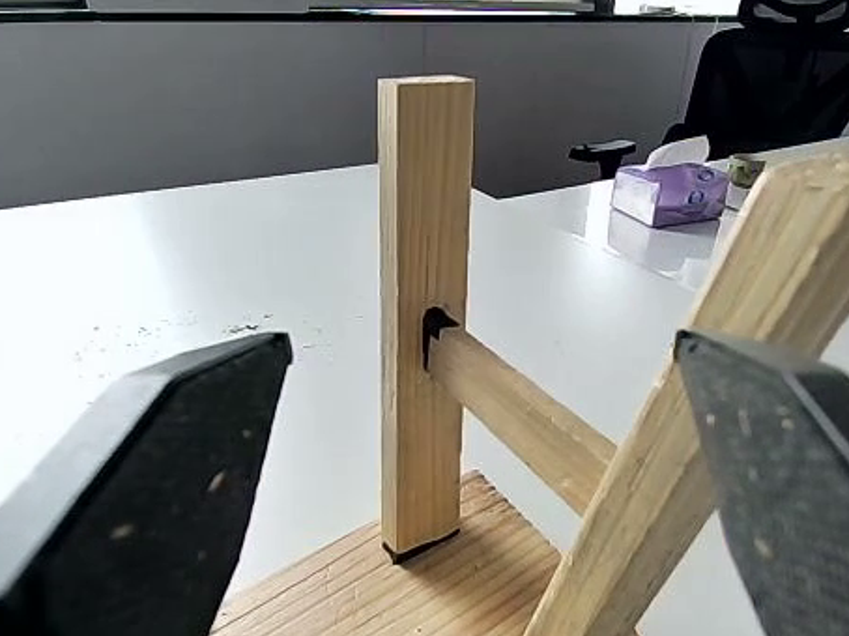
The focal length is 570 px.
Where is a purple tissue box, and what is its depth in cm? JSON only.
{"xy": [668, 195], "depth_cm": 72.0}
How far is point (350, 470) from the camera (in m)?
0.350
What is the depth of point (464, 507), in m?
0.276
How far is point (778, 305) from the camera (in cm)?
10.1
